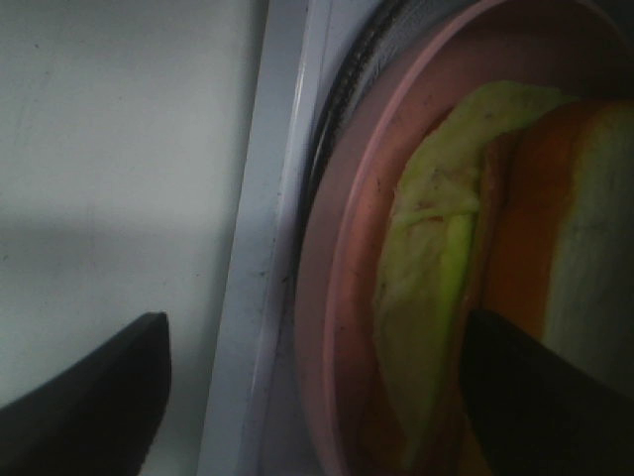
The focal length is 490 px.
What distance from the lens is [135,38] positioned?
0.180 meters

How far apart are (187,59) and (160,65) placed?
0.011m

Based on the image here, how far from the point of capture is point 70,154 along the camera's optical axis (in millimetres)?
172

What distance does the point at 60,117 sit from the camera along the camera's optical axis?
16.9 centimetres

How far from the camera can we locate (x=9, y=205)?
16.4 cm

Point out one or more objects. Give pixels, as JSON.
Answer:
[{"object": "plate", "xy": [342, 298]}]

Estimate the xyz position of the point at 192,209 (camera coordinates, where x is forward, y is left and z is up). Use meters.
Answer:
(0.199, 0.050, 0.004)

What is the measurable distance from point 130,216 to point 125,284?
1.01 inches

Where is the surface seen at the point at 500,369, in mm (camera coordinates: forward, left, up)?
(100, -37, -30)

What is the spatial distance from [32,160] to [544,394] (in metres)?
0.163

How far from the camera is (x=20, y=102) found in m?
0.162

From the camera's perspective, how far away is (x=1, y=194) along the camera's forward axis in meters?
0.162

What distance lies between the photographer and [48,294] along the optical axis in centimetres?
17.3

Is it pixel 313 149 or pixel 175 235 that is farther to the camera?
pixel 175 235

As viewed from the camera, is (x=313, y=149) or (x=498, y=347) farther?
(x=313, y=149)

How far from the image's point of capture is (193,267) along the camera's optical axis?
7.97 inches

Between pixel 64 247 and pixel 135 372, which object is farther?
pixel 64 247

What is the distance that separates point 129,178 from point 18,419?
122 millimetres
